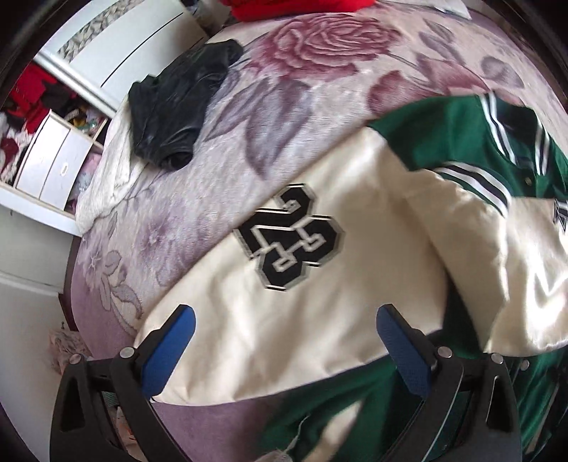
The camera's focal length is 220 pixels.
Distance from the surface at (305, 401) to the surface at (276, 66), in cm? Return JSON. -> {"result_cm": 59.0}
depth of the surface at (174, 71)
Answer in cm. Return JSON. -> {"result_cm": 41.7}
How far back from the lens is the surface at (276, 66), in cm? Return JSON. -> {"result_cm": 37.5}
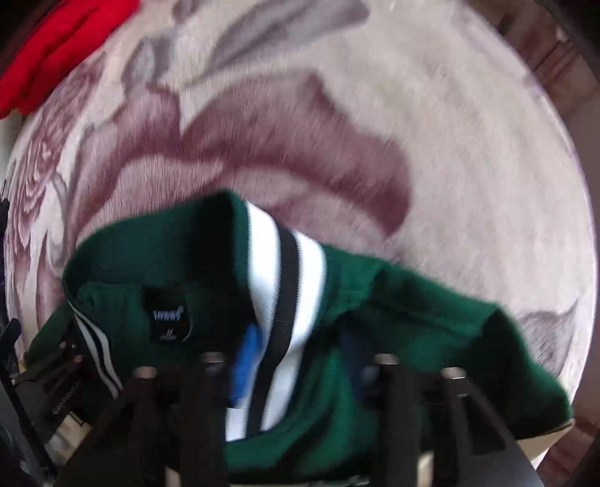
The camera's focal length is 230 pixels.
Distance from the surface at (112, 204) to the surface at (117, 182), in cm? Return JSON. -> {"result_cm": 1.8}
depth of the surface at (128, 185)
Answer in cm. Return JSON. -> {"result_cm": 13.5}
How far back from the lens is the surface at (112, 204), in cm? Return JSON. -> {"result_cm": 13.3}
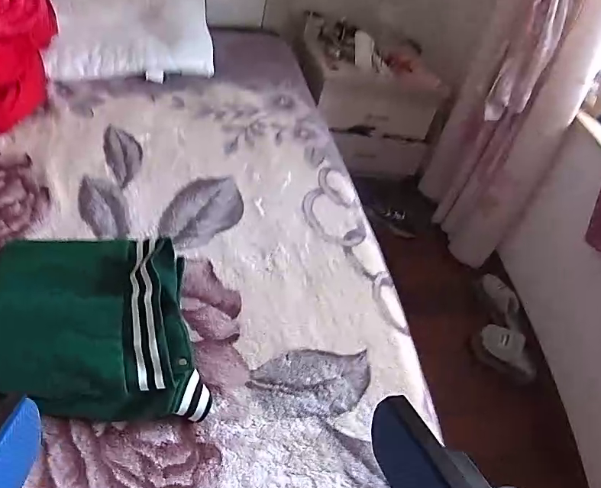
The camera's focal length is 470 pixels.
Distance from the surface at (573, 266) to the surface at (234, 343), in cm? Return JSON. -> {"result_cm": 130.6}
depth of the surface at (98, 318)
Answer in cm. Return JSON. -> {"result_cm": 70.9}
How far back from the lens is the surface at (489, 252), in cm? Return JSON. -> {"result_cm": 191.8}
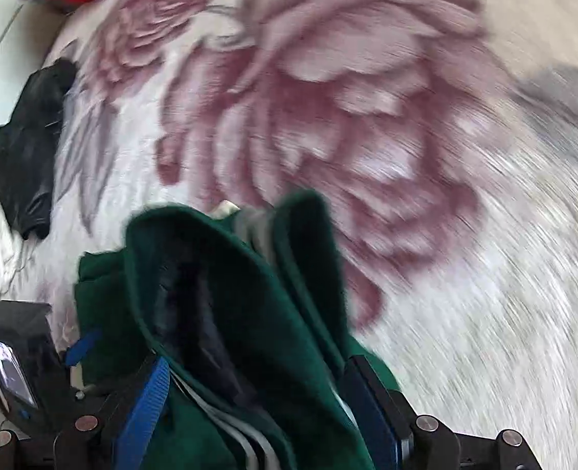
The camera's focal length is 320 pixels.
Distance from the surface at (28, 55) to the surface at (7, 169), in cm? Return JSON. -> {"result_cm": 110.7}
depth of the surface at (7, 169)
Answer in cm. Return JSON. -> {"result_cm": 56.3}
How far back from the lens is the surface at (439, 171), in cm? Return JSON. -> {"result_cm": 26.5}
